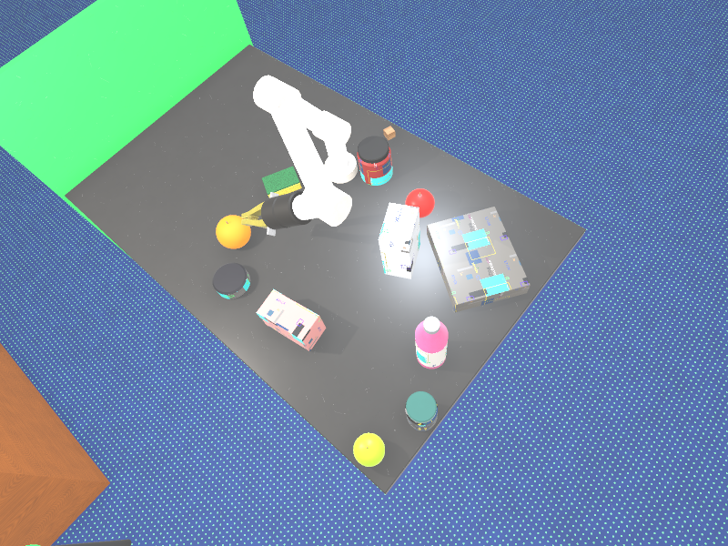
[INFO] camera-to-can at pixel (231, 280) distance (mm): 1136
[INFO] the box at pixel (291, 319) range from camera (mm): 1026
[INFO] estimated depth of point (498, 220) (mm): 1111
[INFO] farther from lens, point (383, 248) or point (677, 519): point (677, 519)
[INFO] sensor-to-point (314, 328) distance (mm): 1032
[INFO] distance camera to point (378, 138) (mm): 1189
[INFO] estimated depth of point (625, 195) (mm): 2055
